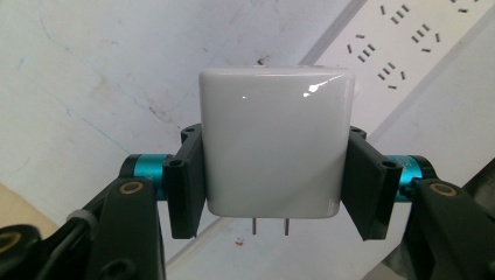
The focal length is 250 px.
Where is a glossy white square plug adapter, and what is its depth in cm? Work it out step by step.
Position in the image: (276, 111)
Endpoints: (276, 69), (276, 217)
Apparent span = 217 - 69 = 148 px
Physical span ≈ 5.4 cm
Depth = focal length × physical span / apparent span = 250 × 5.4 / 148 = 9.1 cm
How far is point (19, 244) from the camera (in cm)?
5.5
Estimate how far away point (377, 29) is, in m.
0.224
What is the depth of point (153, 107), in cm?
27.2
